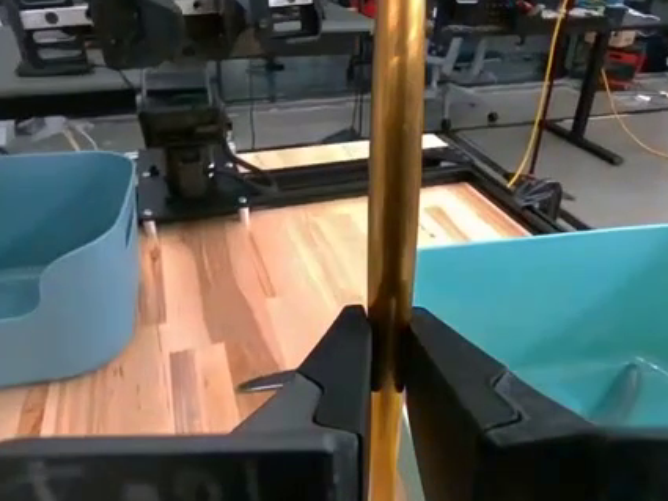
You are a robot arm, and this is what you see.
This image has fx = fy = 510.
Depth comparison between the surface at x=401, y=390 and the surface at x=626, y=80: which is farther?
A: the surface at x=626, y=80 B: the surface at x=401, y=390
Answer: A
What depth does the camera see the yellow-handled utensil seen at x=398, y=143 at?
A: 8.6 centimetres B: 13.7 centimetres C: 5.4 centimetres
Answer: A
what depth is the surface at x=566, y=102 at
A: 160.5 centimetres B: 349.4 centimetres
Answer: B
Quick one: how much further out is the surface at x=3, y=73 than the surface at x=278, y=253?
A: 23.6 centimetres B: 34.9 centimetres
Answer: B
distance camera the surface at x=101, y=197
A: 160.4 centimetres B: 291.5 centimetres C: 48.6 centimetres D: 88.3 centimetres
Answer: C
